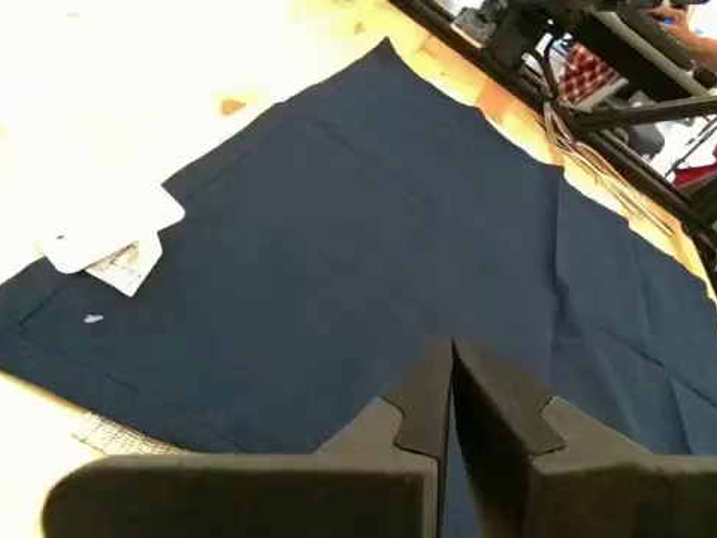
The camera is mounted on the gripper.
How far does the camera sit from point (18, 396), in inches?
6.0 in
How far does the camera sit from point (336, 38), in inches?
17.4 in
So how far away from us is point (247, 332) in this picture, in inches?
8.0 in
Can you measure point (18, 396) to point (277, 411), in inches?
3.1 in
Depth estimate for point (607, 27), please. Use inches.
24.0 in
